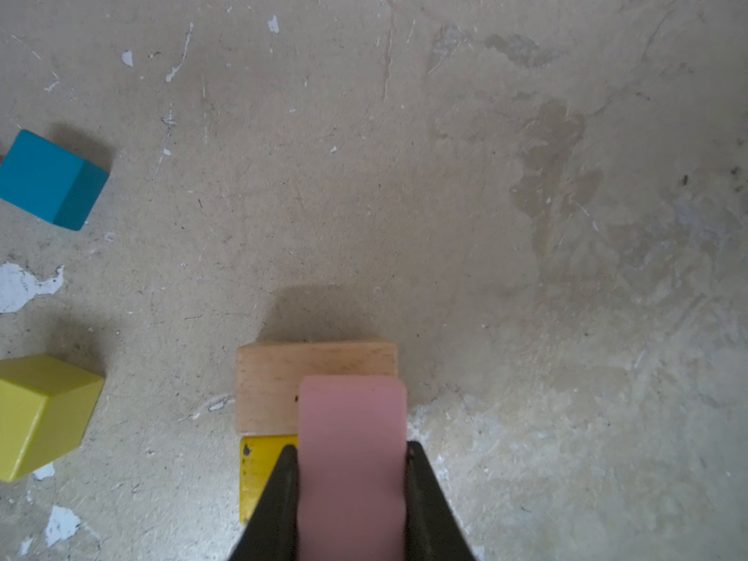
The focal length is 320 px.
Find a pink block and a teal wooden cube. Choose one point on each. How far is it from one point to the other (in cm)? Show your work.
Pink block: pixel (350, 408), depth ~ 8.7 cm
Teal wooden cube: pixel (46, 181), depth ~ 13.2 cm
Difference in the image plane ~ 14.4 cm
Depth difference = 13.2 - 8.7 = 4.5 cm
Distance = sqrt(difference in the image plane**2 + depth difference**2) = sqrt(14.4**2 + 4.5**2) = 15.1 cm
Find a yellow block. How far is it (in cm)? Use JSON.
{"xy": [23, 402], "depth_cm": 11.1}
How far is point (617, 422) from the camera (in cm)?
15.0
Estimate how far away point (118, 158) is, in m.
0.15
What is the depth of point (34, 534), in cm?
13.5
